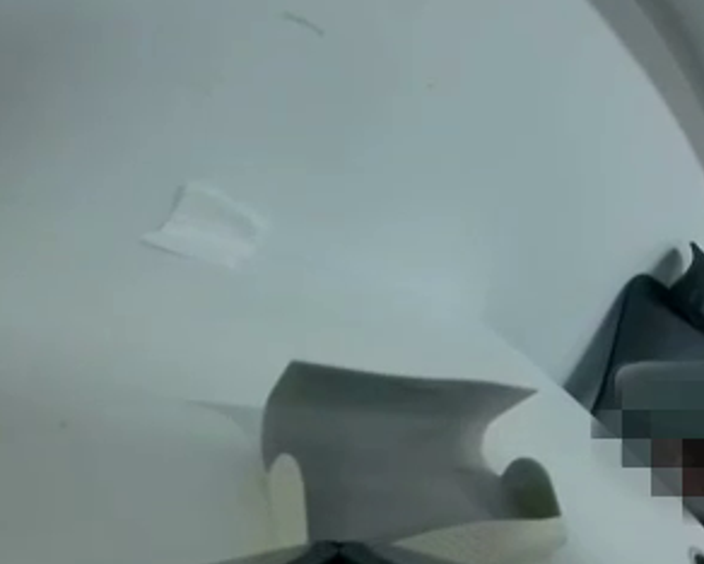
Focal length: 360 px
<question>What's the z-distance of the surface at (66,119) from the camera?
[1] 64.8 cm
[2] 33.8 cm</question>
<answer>[2] 33.8 cm</answer>
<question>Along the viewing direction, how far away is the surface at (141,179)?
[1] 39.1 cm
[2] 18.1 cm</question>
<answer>[1] 39.1 cm</answer>
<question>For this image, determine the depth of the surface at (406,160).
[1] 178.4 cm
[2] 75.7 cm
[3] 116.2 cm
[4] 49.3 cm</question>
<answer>[4] 49.3 cm</answer>
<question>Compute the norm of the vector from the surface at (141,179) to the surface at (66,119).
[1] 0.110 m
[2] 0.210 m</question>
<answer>[1] 0.110 m</answer>
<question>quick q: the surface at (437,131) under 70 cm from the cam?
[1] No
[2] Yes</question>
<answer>[2] Yes</answer>
